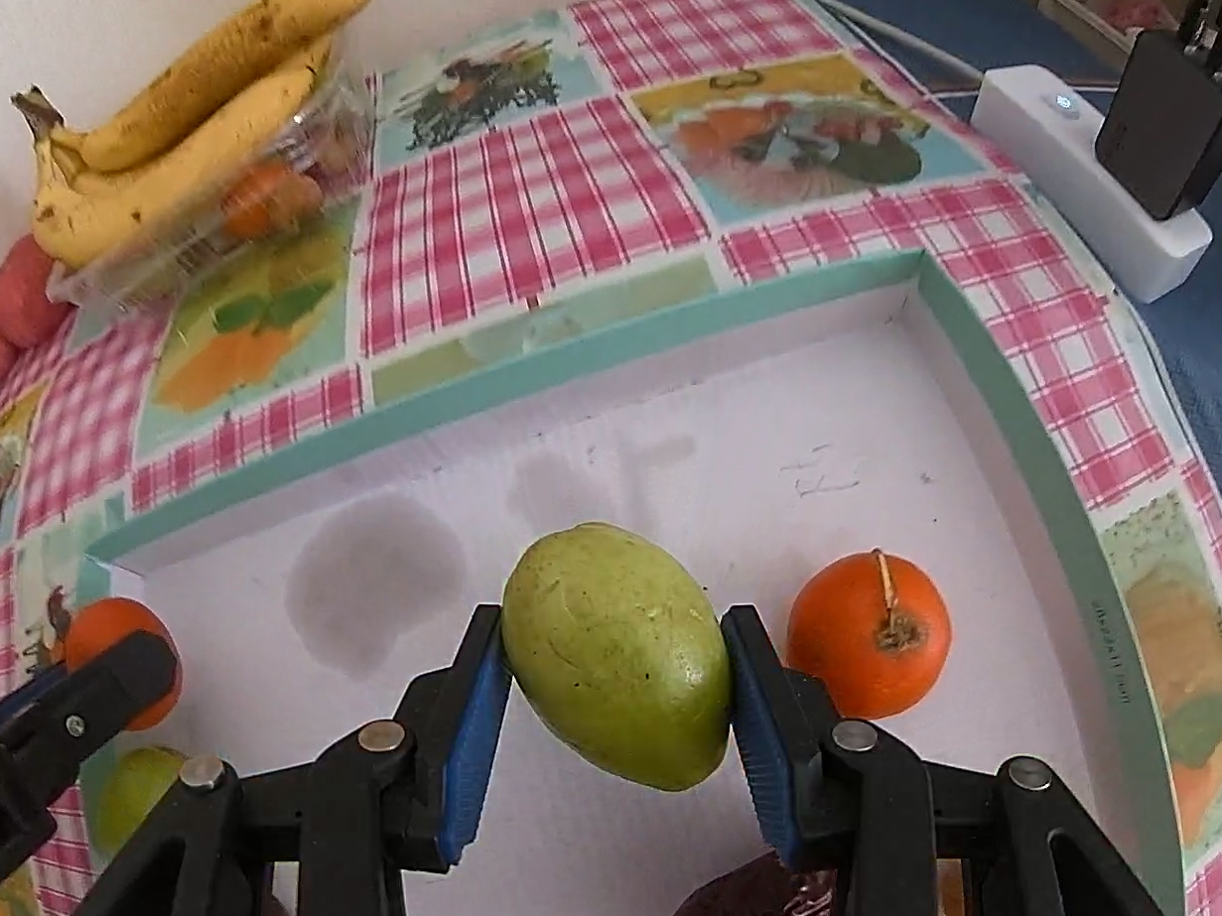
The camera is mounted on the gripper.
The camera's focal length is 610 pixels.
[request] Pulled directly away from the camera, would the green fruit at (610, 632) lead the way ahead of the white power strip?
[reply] no
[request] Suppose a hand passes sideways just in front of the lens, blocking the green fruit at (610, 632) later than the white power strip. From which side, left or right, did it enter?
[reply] right
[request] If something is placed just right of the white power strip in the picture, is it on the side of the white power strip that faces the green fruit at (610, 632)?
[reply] no
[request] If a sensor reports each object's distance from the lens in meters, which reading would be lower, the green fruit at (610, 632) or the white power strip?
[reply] the green fruit
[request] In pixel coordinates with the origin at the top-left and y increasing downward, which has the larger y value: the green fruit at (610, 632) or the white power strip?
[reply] the green fruit
